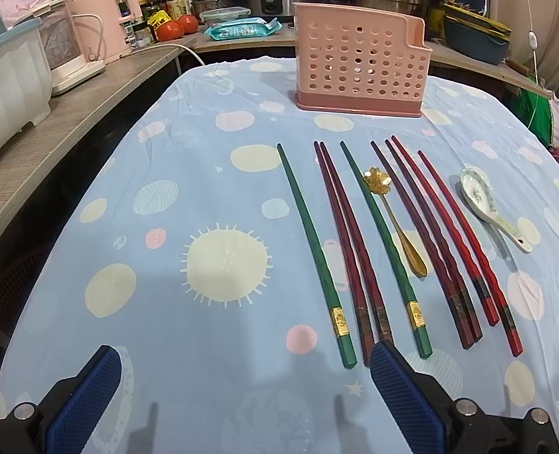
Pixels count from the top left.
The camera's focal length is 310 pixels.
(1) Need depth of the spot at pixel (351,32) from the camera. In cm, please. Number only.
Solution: 31.3
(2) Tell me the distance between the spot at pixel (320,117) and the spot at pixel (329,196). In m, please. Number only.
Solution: 0.150
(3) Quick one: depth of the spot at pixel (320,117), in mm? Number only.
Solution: 370
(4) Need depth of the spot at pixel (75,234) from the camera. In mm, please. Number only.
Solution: 246
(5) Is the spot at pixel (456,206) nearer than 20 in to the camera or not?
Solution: Yes.
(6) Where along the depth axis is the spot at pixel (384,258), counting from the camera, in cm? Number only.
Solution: 22.2
